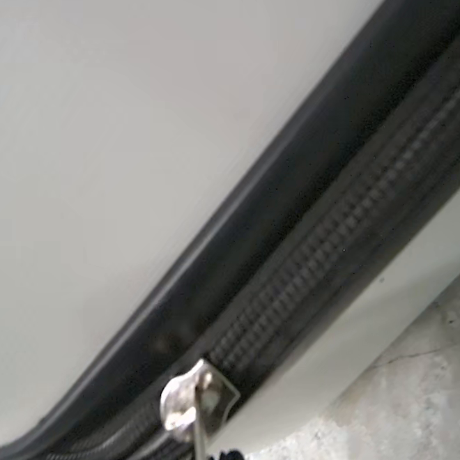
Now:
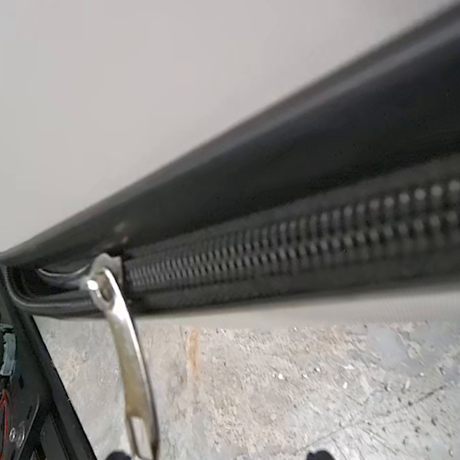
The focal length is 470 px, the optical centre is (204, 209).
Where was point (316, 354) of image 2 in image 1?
out of view
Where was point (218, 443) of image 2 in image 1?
out of view
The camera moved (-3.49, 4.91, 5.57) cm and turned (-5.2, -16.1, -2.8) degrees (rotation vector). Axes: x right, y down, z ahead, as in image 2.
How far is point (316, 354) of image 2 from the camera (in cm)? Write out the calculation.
Match in image 1: out of view, so can't triangulate
Depth by eye ≈ 18.5 cm
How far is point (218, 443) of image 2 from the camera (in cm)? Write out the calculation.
Match in image 1: out of view, so can't triangulate
Depth by eye ≈ 21.0 cm
